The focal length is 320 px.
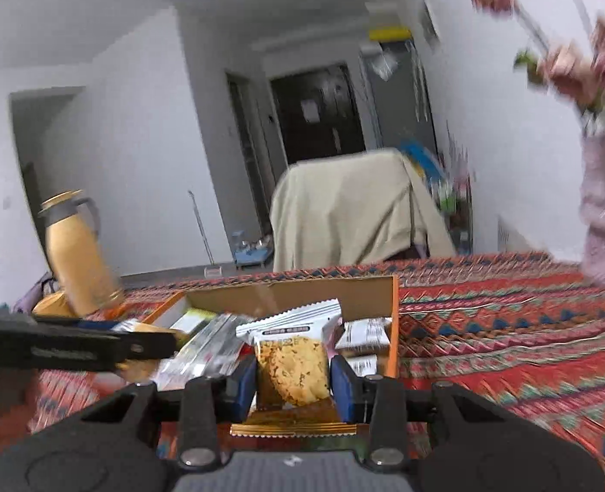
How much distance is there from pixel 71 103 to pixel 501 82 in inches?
150.35

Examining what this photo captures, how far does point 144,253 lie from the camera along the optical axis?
10.023 ft

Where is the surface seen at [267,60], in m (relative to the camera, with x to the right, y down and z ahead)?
(-0.481, -2.718, 4.100)

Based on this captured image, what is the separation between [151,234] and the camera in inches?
116.55

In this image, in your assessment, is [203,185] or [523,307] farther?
[203,185]

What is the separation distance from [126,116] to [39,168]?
67.65 inches

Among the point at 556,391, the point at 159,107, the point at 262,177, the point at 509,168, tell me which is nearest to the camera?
the point at 556,391

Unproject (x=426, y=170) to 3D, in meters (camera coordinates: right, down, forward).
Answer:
(0.871, -0.549, 2.112)

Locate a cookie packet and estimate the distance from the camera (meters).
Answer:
(293, 359), 0.130 meters

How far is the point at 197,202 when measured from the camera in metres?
2.752

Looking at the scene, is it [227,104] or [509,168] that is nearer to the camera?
[509,168]

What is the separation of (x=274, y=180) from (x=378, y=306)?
3.945 m

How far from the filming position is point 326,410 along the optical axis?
0.374 ft

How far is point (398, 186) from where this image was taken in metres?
1.014

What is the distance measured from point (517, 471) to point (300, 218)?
1105 mm

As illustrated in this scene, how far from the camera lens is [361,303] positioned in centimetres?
39.0

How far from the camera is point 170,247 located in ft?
9.735

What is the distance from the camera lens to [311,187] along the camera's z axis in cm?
112.4
